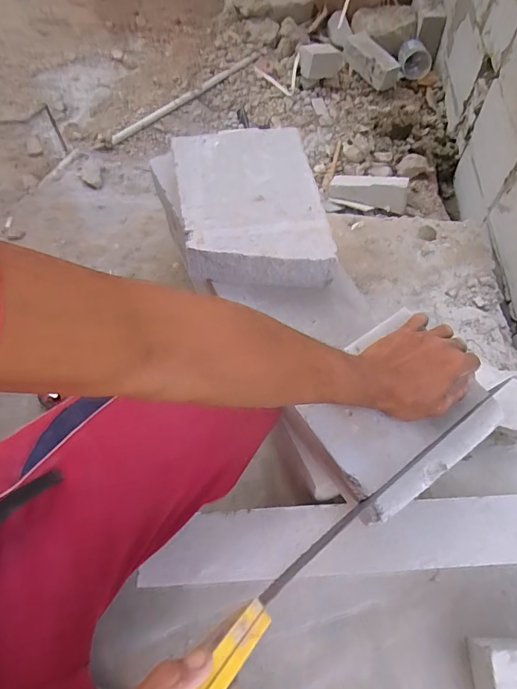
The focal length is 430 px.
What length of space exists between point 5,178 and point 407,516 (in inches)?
39.79

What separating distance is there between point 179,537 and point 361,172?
3.325ft

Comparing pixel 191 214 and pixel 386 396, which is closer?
pixel 386 396

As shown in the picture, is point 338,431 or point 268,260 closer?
point 338,431

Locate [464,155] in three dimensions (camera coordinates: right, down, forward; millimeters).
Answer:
(588, -542, 1191)

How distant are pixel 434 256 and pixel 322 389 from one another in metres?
0.707

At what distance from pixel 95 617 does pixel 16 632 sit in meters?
0.064

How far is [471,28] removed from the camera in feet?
3.709

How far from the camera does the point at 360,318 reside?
61.5 centimetres

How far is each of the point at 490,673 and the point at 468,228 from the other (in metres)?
0.831

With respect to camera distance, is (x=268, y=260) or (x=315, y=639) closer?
(x=268, y=260)

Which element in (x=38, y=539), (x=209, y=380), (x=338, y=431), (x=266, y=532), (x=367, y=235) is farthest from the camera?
(x=367, y=235)

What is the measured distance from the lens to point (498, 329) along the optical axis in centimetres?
89.1

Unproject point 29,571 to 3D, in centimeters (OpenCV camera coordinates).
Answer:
(-20.8, 20.3, 40.6)

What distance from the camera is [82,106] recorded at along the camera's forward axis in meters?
1.045

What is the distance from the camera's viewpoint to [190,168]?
0.593m

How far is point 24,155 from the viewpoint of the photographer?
940 millimetres

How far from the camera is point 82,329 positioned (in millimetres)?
234

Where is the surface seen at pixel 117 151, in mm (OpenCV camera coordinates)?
(-345, -475, 1015)

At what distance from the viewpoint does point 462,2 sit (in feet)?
3.823

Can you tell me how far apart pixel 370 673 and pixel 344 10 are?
1.639 m

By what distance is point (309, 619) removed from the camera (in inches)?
26.15

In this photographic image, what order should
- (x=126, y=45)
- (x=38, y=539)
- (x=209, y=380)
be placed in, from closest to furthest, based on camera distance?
(x=209, y=380), (x=38, y=539), (x=126, y=45)
